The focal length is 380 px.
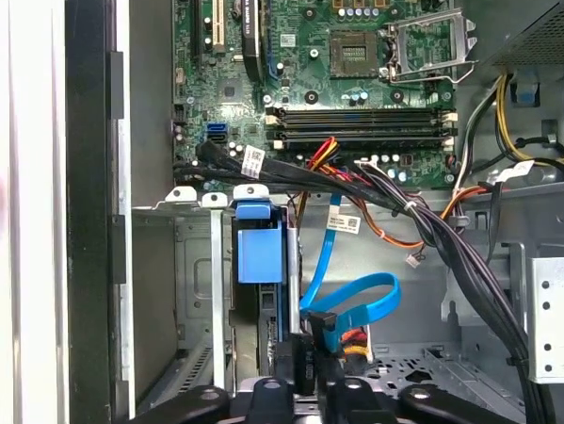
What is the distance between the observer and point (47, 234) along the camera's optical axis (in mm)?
342

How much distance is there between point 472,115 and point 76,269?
1.052 feet

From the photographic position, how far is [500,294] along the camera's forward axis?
222mm

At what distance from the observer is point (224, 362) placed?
185mm

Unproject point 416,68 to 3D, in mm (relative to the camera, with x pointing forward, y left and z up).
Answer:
(326, -118, 125)

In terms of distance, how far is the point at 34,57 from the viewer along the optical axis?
0.345 meters

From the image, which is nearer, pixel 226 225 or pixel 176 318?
pixel 226 225

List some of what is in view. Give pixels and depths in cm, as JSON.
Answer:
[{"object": "disk", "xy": [258, 253], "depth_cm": 18.2}]

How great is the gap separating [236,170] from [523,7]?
0.218m

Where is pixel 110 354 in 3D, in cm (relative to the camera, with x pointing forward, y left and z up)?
(16.5, 7.7, -6.4)

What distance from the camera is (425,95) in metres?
0.328

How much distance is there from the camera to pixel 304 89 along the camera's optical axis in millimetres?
328

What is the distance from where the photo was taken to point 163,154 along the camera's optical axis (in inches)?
11.23

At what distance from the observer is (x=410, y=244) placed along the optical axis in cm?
31.7

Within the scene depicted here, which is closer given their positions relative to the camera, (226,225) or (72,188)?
(72,188)

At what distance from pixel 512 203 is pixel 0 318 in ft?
1.427

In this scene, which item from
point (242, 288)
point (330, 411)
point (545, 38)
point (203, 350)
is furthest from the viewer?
point (203, 350)

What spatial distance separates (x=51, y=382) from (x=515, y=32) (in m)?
0.473
